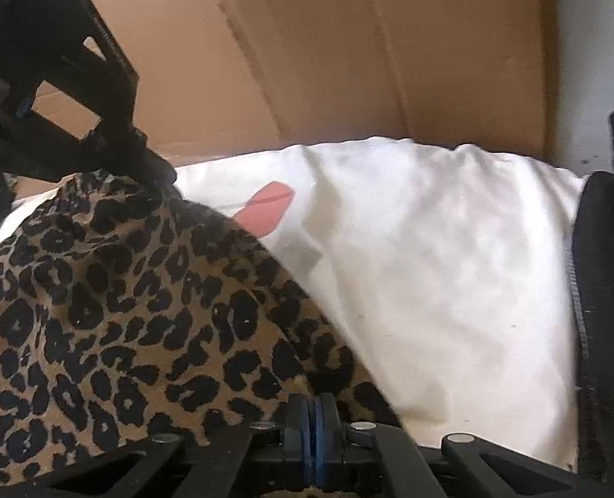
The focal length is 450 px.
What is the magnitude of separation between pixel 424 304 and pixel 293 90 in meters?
0.250

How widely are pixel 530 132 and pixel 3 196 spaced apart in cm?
54.8

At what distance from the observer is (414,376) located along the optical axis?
0.624ft

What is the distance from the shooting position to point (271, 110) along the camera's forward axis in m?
0.409

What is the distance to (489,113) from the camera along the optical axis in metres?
0.314

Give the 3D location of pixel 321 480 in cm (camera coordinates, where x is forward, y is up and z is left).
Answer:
(8.4, -4.8, -0.3)

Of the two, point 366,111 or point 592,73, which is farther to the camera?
point 366,111

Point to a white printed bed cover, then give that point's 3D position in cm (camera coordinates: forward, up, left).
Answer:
(427,252), at (24.3, -0.1, -6.7)

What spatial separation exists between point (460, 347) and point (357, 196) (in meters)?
0.129

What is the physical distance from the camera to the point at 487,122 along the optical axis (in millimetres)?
321

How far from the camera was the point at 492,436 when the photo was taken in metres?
0.160

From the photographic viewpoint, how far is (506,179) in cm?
26.4

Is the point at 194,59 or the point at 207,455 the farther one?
the point at 194,59

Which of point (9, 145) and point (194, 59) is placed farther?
point (194, 59)

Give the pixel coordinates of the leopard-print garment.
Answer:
(124, 324)

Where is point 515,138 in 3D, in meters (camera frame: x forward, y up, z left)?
(0.316, 0.091, -0.162)

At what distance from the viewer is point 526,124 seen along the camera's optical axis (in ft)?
0.998

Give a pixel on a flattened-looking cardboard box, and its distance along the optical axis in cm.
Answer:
(348, 39), 32.7 cm

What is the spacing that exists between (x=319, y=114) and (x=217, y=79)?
0.113 meters

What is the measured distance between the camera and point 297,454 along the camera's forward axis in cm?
8.4
